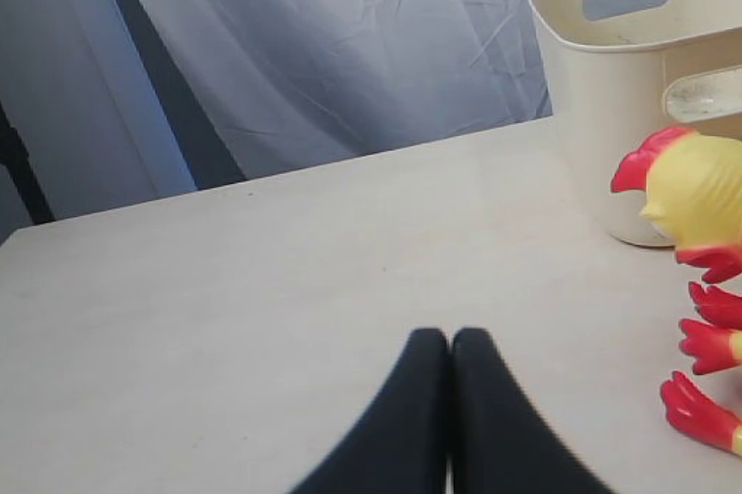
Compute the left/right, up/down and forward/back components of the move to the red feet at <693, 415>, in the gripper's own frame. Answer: right by 11.0 centimeters, then down by 13.6 centimeters, then forward by 16.5 centimeters
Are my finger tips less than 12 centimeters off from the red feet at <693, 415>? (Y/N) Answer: N
